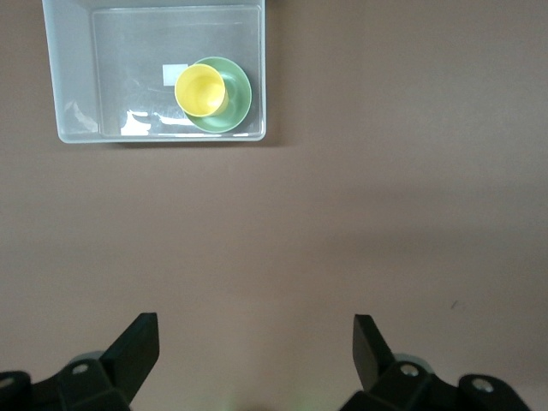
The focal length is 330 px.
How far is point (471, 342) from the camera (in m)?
0.641
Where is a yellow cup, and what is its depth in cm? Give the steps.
Location: (200, 89)
Opposite edges: (175, 97), (224, 84)
Size in the image = sqrt((224 - 175)**2 + (97 - 84)**2) = 51 px
True size ~ 7.6 cm
Depth = focal length * true size / size in the image = 330 * 7.6 / 51 = 49.2 cm
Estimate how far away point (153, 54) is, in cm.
57.1
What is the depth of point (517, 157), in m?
0.581
